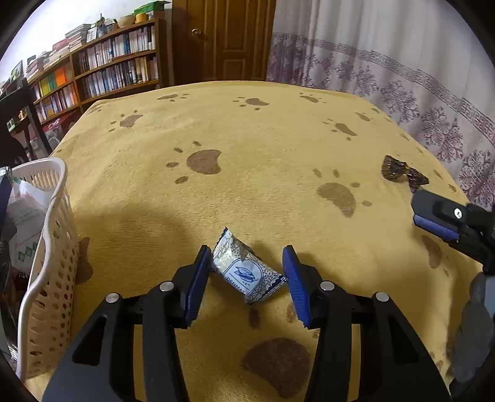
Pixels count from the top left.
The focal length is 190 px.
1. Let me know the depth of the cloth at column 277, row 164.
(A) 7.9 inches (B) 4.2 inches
A
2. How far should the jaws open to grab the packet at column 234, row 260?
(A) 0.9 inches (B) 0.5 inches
A
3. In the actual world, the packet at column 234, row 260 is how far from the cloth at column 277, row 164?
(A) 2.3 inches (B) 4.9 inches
B
